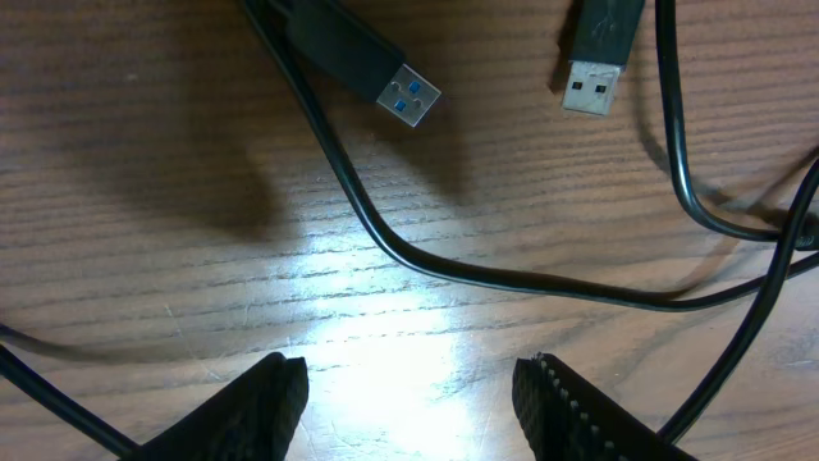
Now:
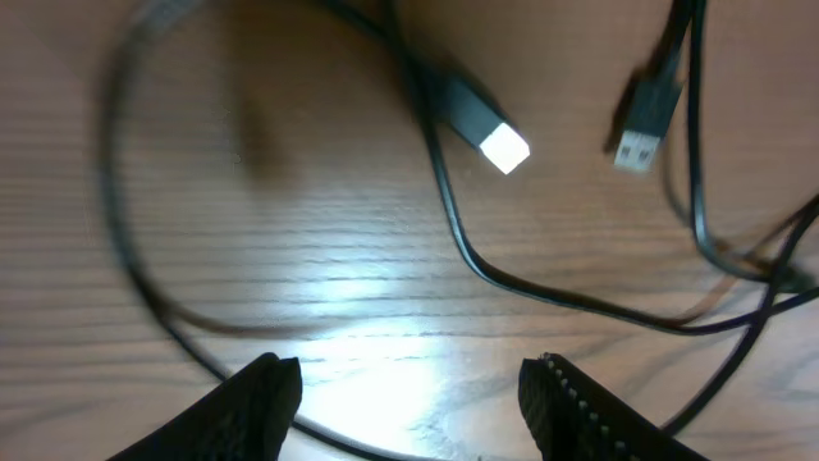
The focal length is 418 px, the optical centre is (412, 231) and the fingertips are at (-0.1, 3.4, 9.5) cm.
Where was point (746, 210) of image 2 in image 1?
[750, 150]
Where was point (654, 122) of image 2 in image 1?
[611, 45]
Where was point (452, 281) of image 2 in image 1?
[374, 272]
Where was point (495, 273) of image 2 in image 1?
[428, 259]
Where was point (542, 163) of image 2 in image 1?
[470, 112]
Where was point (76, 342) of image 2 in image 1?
out of view
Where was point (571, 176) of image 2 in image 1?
[511, 125]
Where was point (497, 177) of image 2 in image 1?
[412, 137]
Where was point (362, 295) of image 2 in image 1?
[263, 299]
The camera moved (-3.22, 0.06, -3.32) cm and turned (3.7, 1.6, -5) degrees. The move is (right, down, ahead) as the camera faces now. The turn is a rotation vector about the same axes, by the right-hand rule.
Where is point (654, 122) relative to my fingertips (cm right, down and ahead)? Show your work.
Same point in image 1: (611, 45)
Lens distortion: small
With the camera's turn undone = (611, 45) rotated by (-3.7, -1.6, 5) degrees = (606, 95)
Parallax in x = 606 - 654 = -48 px
Pixels from centre = 606 - 412 = 194 px
Depth = (focal length * move right - pixels from centre * move ahead) / parallax = (418 * (-3.22) - 194 * (-3.32)) / (-48) = (-1345.96 - (-644.08)) / (-48) = -701.88 / (-48) = 14.6 cm
Right of the camera = (x - centre x) * depth / focal length = (654 - 412) * 14.6 / 418 = 8.5 cm
Down from the camera = (y - centre y) * depth / focal length = (122 - 231) * 14.6 / 418 = -3.8 cm
Offset = (right, down, depth) - fingertips = (8.5, -3.8, 14.6) - (-0.1, 3.4, 9.5) = (8.6, -7.2, 5.1) cm
Between the fingers? no
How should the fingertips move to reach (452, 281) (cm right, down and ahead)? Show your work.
Same point in image 1: (374, 272)
Lens distortion: small
With the camera's turn undone = (374, 272) rotated by (-3.7, -1.6, 5) degrees = (357, 296)
Parallax in x = 357 - 452 = -95 px
Pixels from centre = 357 - 412 = -55 px
Depth = (focal length * move right - pixels from centre * move ahead) / parallax = (418 * (-3.22) - (-55) * (-3.32)) / (-95) = (-1345.96 - 182.6) / (-95) = -1528.56 / (-95) = 16.1 cm
Right of the camera = (x - centre x) * depth / focal length = (452 - 412) * 16.1 / 418 = 1.5 cm
Down from the camera = (y - centre y) * depth / focal length = (281 - 231) * 16.1 / 418 = 1.9 cm
Offset = (right, down, depth) - fingertips = (1.5, 1.9, 16.1) - (-0.1, 3.4, 9.5) = (1.6, -1.5, 6.6) cm
Between the fingers? no
